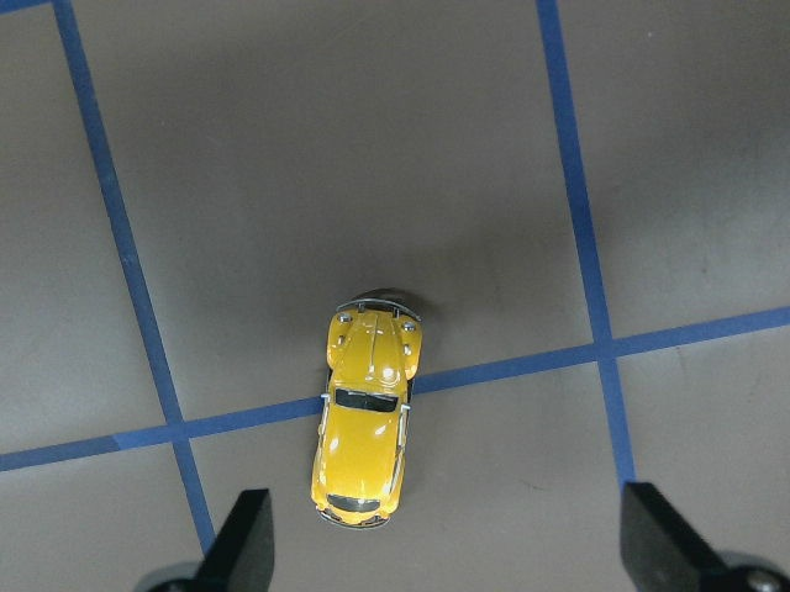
| the yellow beetle car_width | 4.3 cm |
| the yellow beetle car length estimate | 12.3 cm |
